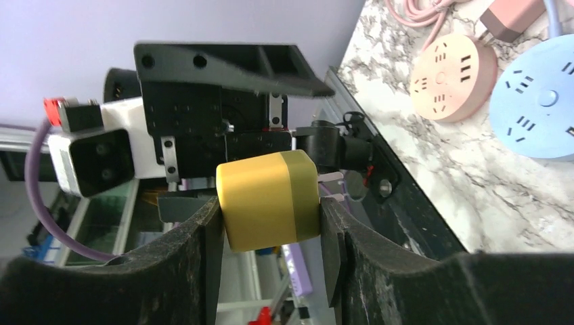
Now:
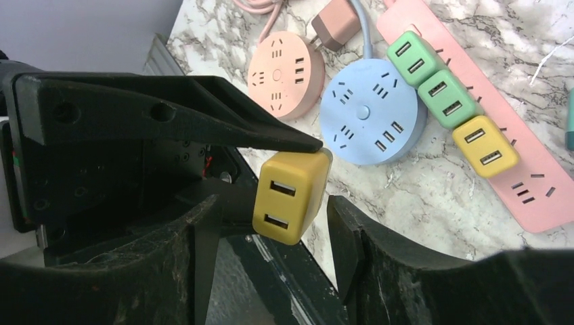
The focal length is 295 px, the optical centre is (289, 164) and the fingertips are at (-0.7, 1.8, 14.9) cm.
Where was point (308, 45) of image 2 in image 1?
[476, 42]
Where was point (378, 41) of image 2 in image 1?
[570, 18]
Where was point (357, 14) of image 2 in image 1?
out of view
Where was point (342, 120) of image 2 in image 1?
[518, 111]
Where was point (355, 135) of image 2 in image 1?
[537, 125]
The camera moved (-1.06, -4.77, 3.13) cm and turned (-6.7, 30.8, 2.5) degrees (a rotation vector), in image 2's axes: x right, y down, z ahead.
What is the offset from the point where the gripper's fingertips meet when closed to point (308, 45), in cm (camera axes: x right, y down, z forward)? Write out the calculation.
Same point in image 1: (476, 42)
Lens distortion: small
Without the rotation = (476, 42) rotated by (6.7, -30.8, -2.5) degrees = (296, 18)
Shift in y = 18 - 45 = -27 px
Pixels from centre = 18 - 164 = -146 px
Depth = (focal length * move down - pixels from centre * move ahead) / shift = (295 * (-4.77) - (-146) * 3.13) / (-27) = (-1407.15 - (-456.98)) / (-27) = -950.17 / (-27) = 35.2 cm
Right of the camera = (x - centre x) * depth / focal length = (308 - 289) * 35.2 / 295 = 2.3 cm
Down from the camera = (y - centre y) * depth / focal length = (45 - 164) * 35.2 / 295 = -14.2 cm
From the fingertips = (right, down, depth) - fingertips = (2.3, -14.2, 35.2) - (-0.7, 1.8, 14.9) = (3.0, -16.0, 20.3) cm
Between the fingers? no
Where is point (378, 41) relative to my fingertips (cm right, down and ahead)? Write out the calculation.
Same point in image 1: (570, 18)
Lens distortion: small
Without the rotation = (570, 18) rotated by (6.7, -30.8, -2.5) degrees = (358, 12)
Shift in y = 12 - 41 = -29 px
Pixels from centre = 12 - 164 = -152 px
Depth = (focal length * move down - pixels from centre * move ahead) / shift = (295 * (-4.77) - (-152) * 3.13) / (-29) = (-1407.15 - (-475.76)) / (-29) = -931.39 / (-29) = 32.1 cm
Right of the camera = (x - centre x) * depth / focal length = (378 - 289) * 32.1 / 295 = 9.7 cm
Down from the camera = (y - centre y) * depth / focal length = (41 - 164) * 32.1 / 295 = -13.4 cm
From the fingertips = (right, down, depth) - fingertips = (9.7, -13.4, 32.1) - (-0.7, 1.8, 14.9) = (10.4, -15.2, 17.2) cm
Between the fingers? no
